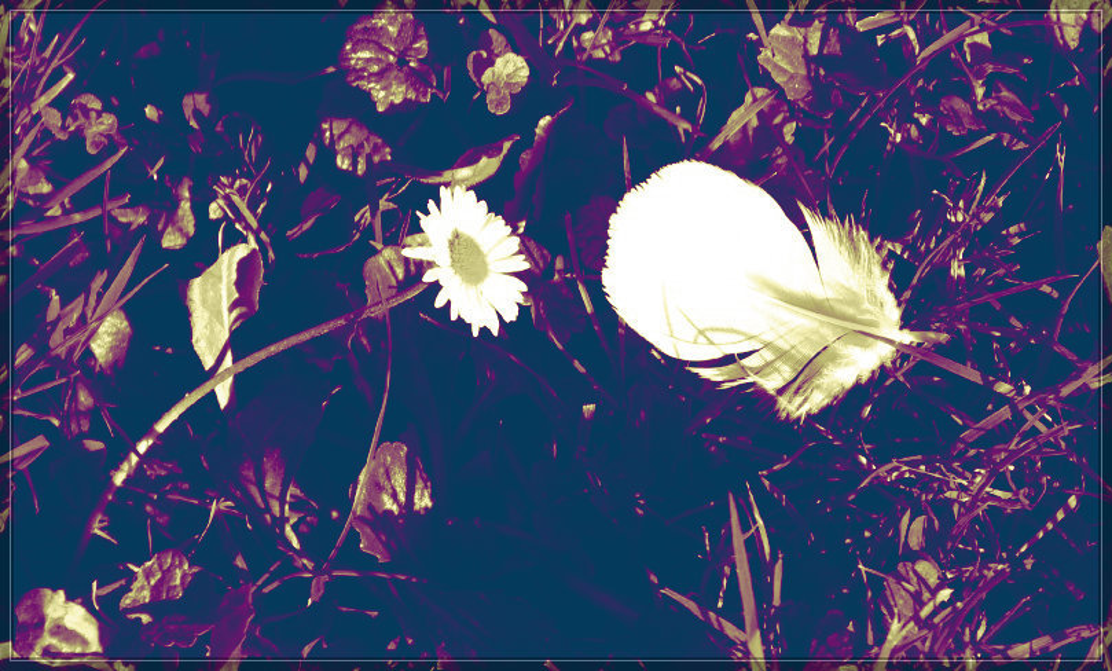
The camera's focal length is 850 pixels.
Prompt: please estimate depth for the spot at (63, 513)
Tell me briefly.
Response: The depth of the spot at (63, 513) is 12.2 cm.

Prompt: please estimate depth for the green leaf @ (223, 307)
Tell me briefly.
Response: The depth of the green leaf @ (223, 307) is 12.2 cm.

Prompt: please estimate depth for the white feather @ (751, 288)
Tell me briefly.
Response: The depth of the white feather @ (751, 288) is 11.6 cm.

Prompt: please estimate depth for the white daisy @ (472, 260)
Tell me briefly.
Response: The depth of the white daisy @ (472, 260) is 11.9 cm.

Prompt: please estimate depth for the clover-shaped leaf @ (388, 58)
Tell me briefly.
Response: The depth of the clover-shaped leaf @ (388, 58) is 12.2 cm.

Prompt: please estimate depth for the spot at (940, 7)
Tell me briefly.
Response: The depth of the spot at (940, 7) is 13.0 cm.

